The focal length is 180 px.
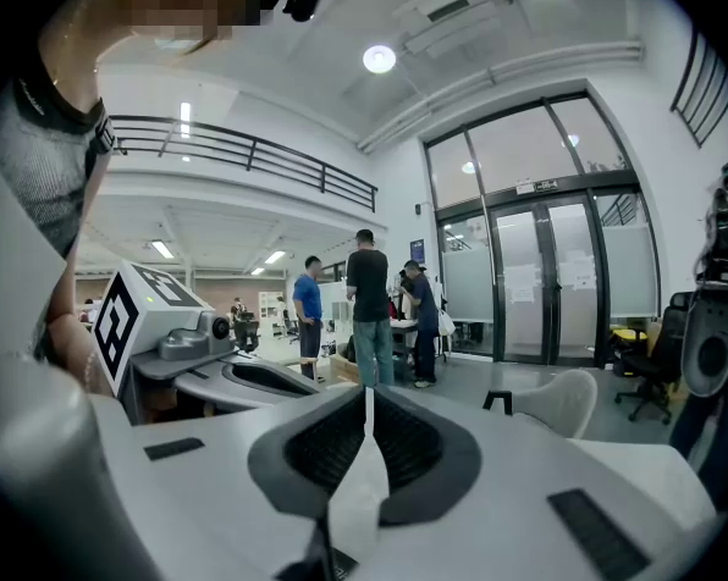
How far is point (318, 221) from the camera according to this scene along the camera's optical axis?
2.645 metres

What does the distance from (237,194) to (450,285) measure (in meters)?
3.416

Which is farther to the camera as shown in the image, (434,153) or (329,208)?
(434,153)

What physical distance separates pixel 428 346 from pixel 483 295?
1399mm

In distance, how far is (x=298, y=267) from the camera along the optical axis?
492.9 cm

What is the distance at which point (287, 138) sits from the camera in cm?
251.9

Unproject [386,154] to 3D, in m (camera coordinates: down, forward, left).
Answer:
(-3.089, 3.625, -0.484)

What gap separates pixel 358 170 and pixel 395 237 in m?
1.734

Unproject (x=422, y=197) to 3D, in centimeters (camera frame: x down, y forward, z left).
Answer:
(-168.8, 302.5, -102.8)

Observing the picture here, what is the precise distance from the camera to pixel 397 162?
3.410 meters

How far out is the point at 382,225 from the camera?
3.522 meters

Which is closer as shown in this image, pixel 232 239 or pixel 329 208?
pixel 329 208

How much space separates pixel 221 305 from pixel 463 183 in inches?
259.28

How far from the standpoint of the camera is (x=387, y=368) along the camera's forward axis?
1607mm

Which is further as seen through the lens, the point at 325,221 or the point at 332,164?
the point at 332,164

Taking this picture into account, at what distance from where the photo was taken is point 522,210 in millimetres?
2080

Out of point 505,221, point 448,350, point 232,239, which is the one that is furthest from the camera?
point 232,239

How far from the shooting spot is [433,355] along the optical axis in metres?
2.013

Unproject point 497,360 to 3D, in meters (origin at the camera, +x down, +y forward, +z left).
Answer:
(1.076, 2.332, -2.056)

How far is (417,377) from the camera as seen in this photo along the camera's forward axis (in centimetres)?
211.0

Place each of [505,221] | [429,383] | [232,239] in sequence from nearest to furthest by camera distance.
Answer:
[429,383] < [505,221] < [232,239]

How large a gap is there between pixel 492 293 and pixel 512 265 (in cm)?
51.6

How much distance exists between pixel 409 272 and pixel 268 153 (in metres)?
2.725
